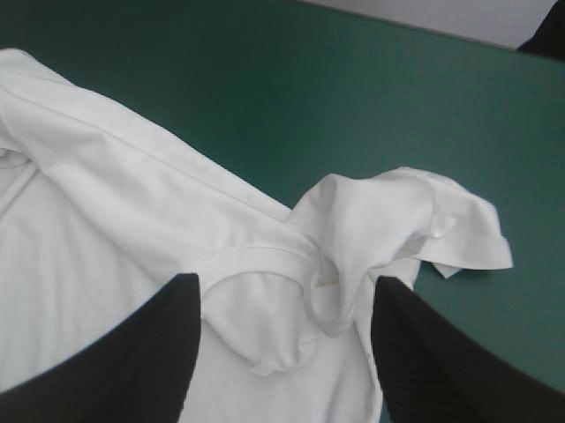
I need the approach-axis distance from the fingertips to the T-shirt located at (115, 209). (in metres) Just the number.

0.255

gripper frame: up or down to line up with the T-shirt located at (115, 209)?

down

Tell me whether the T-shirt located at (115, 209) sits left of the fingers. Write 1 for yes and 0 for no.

1

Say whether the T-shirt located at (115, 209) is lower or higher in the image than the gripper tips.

higher

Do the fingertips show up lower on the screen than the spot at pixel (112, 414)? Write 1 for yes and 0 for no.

0

